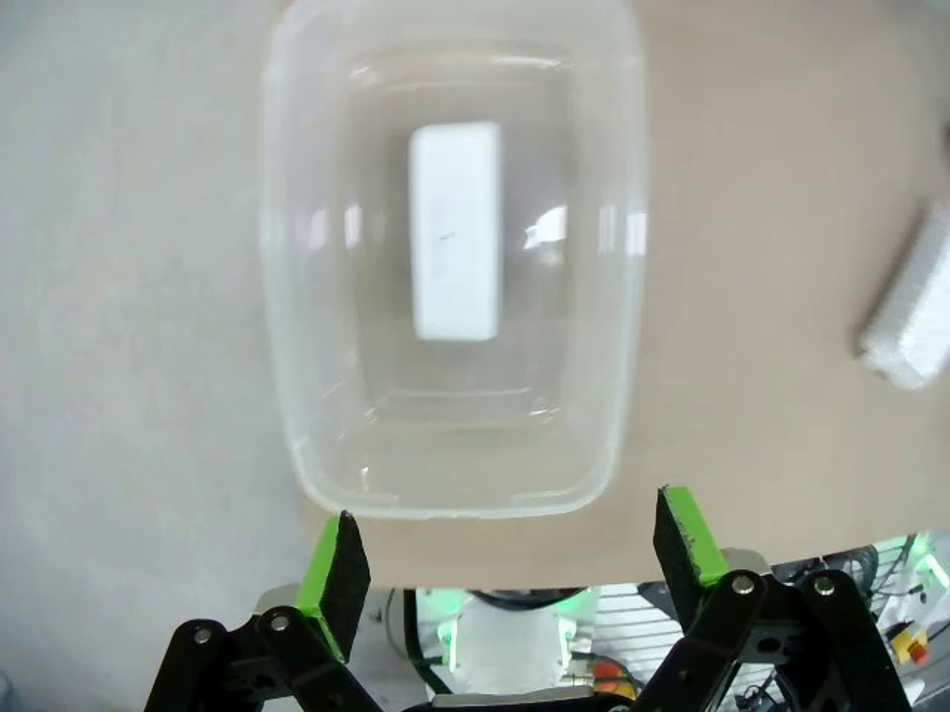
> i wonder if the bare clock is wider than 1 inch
Yes.
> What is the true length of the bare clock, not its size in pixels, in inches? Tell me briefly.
Around 5.4 inches long.
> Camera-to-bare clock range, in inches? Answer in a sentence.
The bare clock sits about 12.6 inches away.
